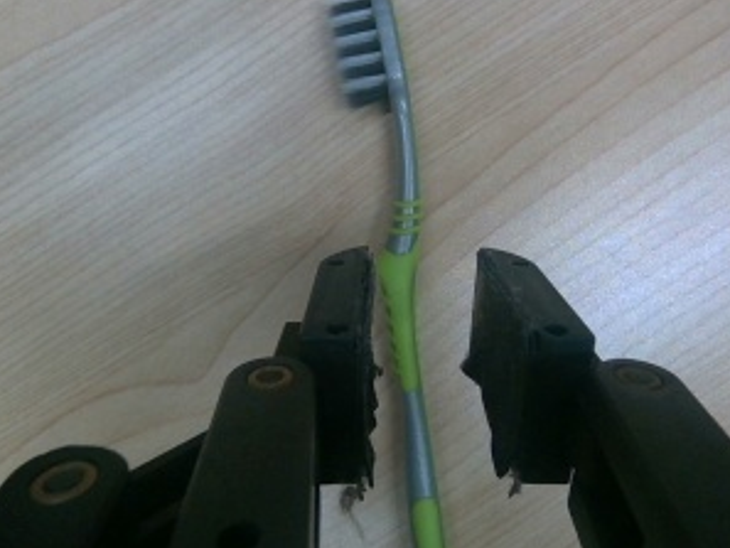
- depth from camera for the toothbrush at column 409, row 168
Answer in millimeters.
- 141 mm.
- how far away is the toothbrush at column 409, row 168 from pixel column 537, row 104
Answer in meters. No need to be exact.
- 0.04 m.
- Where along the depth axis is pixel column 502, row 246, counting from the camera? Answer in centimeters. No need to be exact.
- 15 cm.
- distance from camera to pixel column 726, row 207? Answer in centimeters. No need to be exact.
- 15 cm.
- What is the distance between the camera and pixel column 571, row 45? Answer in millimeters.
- 143 mm.
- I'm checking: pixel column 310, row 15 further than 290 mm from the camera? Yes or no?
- No.
